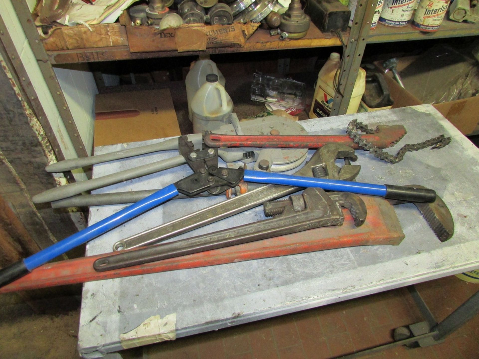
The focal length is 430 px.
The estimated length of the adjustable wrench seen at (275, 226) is 2ft.
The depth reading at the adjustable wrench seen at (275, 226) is 3ft.
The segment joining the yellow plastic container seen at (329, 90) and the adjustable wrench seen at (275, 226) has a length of 3ft.
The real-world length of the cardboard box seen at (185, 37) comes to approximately 1ft.
